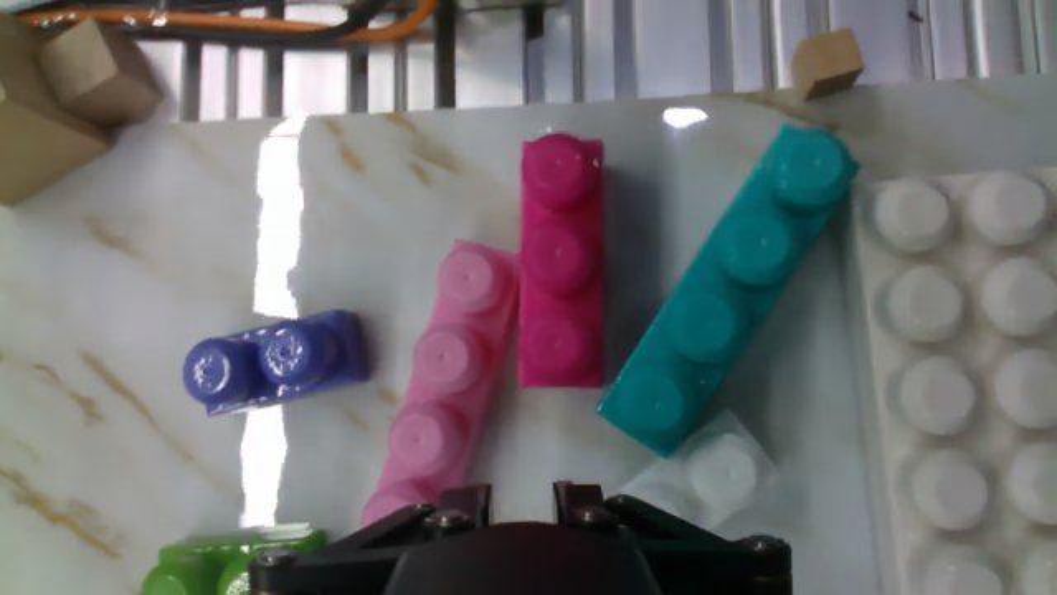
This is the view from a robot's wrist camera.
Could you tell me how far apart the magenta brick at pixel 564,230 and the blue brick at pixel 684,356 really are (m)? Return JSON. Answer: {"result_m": 0.060}
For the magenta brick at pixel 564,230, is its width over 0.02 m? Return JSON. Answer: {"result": true}
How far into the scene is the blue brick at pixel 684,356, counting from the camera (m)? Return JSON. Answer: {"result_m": 0.256}
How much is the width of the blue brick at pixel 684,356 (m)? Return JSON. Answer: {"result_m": 0.031}
